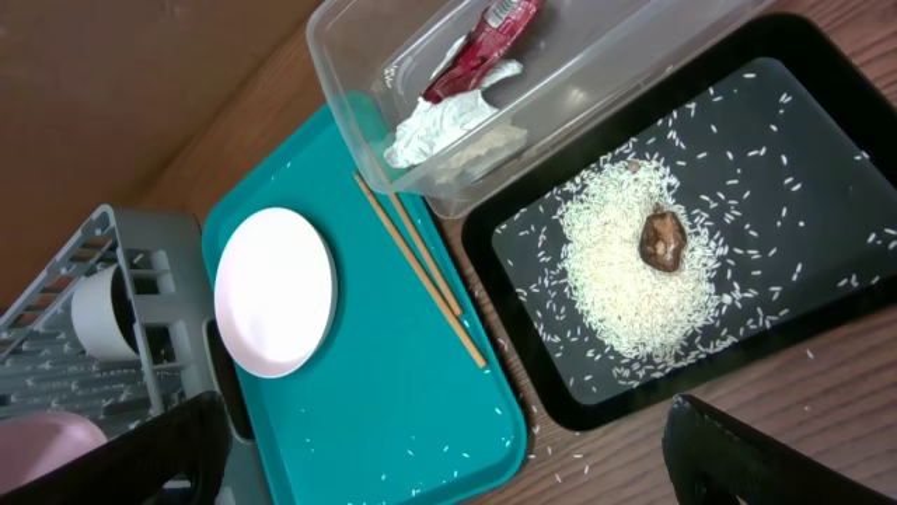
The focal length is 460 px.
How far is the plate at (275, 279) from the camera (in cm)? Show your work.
True size ≈ 18.4 cm
Edge pixels: (275, 208), (275, 376)
Size in the image = 376 - 208 = 168 px
Depth = focal length · true size / size in the image = 460 · 18.4 / 168 = 50.4 cm
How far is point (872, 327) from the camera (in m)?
0.28
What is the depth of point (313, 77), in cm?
52.9
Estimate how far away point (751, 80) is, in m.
0.32
